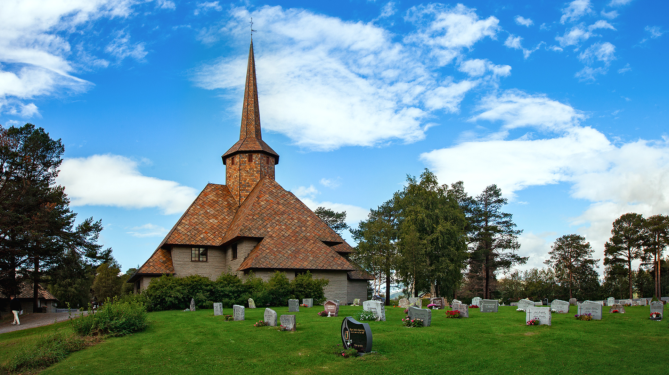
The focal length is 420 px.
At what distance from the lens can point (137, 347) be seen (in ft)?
45.9

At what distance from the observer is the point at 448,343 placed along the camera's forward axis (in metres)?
13.0

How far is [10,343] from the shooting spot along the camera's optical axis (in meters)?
17.8

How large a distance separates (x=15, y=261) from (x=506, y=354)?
113 feet

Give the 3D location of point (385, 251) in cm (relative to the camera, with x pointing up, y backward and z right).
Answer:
(-575, -3753, 459)

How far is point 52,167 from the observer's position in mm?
32531

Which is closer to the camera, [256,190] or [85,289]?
[256,190]

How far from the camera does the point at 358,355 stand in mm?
11961

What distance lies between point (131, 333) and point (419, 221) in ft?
77.2

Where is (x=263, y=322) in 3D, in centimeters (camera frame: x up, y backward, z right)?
(-534, -1664, -280)

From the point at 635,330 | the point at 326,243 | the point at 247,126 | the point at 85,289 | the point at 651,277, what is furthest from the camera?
the point at 85,289

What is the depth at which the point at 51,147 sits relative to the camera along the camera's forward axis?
32281 millimetres

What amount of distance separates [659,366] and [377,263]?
86.6ft

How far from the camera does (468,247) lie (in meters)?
48.2

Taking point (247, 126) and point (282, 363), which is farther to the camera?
point (247, 126)

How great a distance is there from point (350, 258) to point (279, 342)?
86.0 ft

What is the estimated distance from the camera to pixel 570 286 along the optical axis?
51875mm

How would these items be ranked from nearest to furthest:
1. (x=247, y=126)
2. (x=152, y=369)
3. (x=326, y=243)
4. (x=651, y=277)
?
1. (x=152, y=369)
2. (x=326, y=243)
3. (x=247, y=126)
4. (x=651, y=277)

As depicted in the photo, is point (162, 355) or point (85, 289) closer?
point (162, 355)

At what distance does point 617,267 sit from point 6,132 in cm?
6024

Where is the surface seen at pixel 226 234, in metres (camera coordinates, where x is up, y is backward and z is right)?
(-3.86, -34.22, -8.79)

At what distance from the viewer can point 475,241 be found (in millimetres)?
50656

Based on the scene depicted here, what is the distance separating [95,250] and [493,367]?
32137 millimetres
